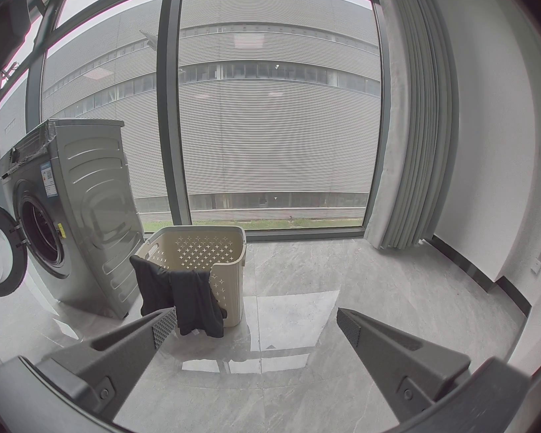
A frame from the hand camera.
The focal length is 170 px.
- is the dark garment at (178, 293) nearer to camera compared to the beige laundry basket at (212, 251)
Format: JSON
- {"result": true}
- I want to know how far the surface at (219, 367) is from the camera. [inches] Format: JSON
- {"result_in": 17.8}
- distance from camera to the surface at (363, 231) (inches)? Format: JSON
- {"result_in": 54.1}
- Give the 3D distance separating the dark garment at (178, 293) and the surface at (262, 162). [inches] Format: JSON
- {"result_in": 36.4}
- Give the depth of the surface at (218, 348) relative to the camera. [inches] Format: JSON
- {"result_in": 20.5}
